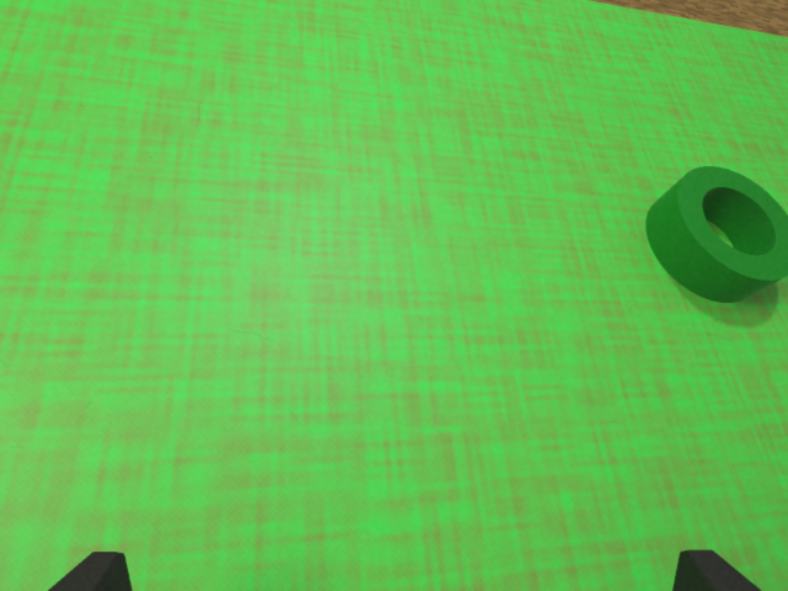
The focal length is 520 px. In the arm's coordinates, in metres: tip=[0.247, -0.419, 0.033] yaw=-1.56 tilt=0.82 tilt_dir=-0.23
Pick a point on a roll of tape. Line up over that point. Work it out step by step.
Roll of tape: pixel (703, 251)
Spot straight below the gripper: (359, 574)
Gap right in the image ~ 0.123 m
Gap up in the image ~ 0.103 m
Image right, in the arm's axes = (cos(yaw), sin(yaw)) = (cos(-1.56), sin(-1.56)) = (0.011, -1.000)
Image up, in the arm's axes = (-sin(yaw), cos(yaw)) = (1.000, 0.011)
Move = gap right * image right + gap up * image up = 0.123 * (0.011, -1.000) + 0.103 * (1.000, 0.011) = (0.104, -0.122) m
Goal = tip + move = (0.247, -0.419) + (0.104, -0.122) = (0.351, -0.541) m
Length of the move = sqrt(0.104**2 + (-0.122)**2) = 0.160 m
Lined up before moving (within 0.02 m)? 0.160 >= 0.02, so no
